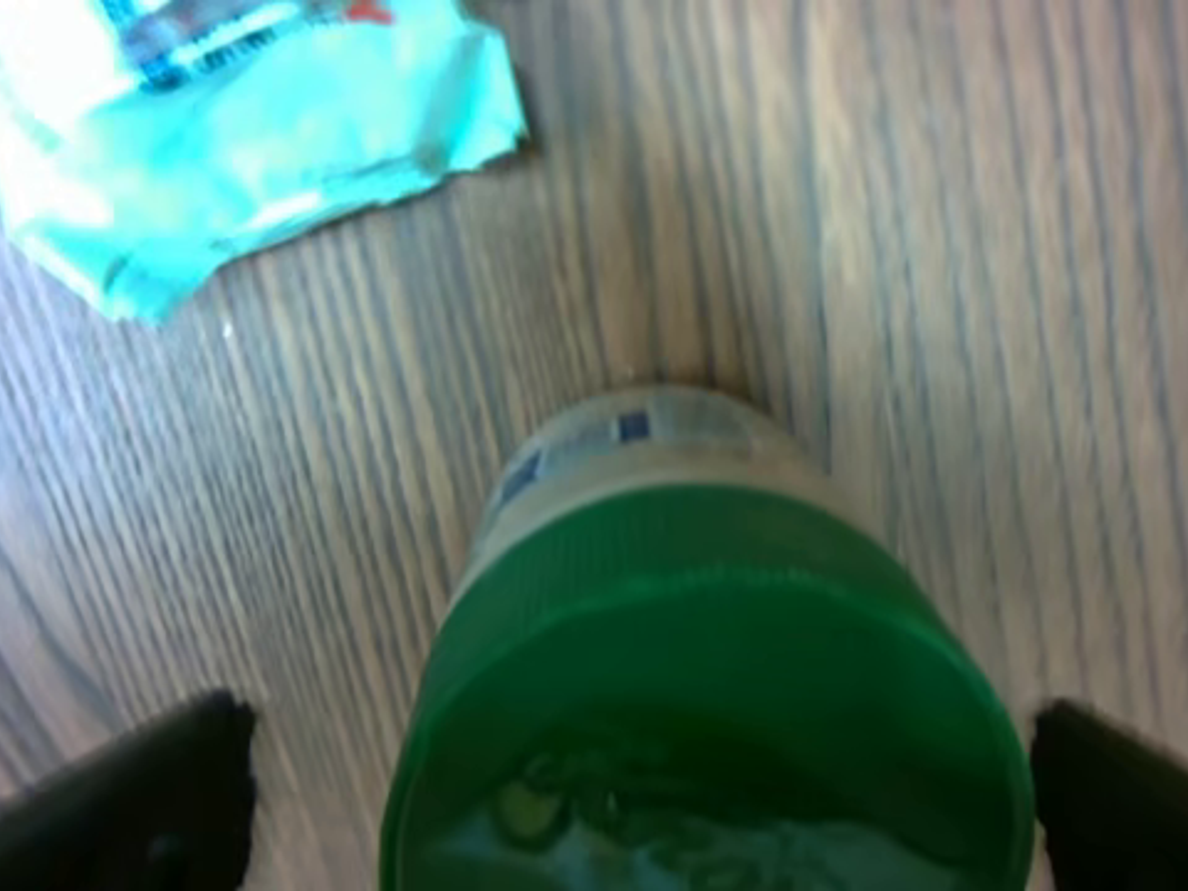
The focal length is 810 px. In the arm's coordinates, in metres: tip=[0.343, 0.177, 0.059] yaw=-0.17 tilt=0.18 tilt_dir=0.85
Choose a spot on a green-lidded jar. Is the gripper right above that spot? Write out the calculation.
Green-lidded jar: pixel (709, 721)
Spot straight below the gripper: (659, 736)
Offset right in the picture: about 0.003 m
Offset up in the picture: about 0.014 m
Picture right, in the arm's axes = (cos(yaw), sin(yaw)) = (cos(-0.17), sin(-0.17)) = (0.986, -0.169)
Picture up, in the arm's axes = (-sin(yaw), cos(yaw)) = (0.169, 0.986)
Move = offset right * picture right + offset up * picture up = 0.003 * (0.986, -0.169) + 0.014 * (0.169, 0.986) = (0.005, 0.013) m
Goal = tip + move = (0.343, 0.177) + (0.005, 0.013) = (0.348, 0.190) m
Length of the move = sqrt(0.005^2 + 0.013^2) = 0.014 m
Lined up (within 0.02 m)? 0.014 < 0.02, so yes
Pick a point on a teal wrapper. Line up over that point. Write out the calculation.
Teal wrapper: pixel (154, 184)
Spot straight below the gripper: (659, 736)
Offset right in the picture: about -0.069 m
Offset up in the picture: about 0.063 m
Picture right, in the arm's axes = (cos(yaw), sin(yaw)) = (cos(-0.17), sin(-0.17)) = (0.986, -0.169)
Picture up, in the arm's axes = (-sin(yaw), cos(yaw)) = (0.169, 0.986)
Move = offset right * picture right + offset up * picture up = -0.069 * (0.986, -0.169) + 0.063 * (0.169, 0.986) = (-0.057, 0.074) m
Goal = tip + move = (0.343, 0.177) + (-0.057, 0.074) = (0.286, 0.251) m
Length of the move = sqrt((-0.057)^2 + 0.074^2) = 0.093 m
Already lined up (within 0.02 m)? 0.093 >= 0.02, so no
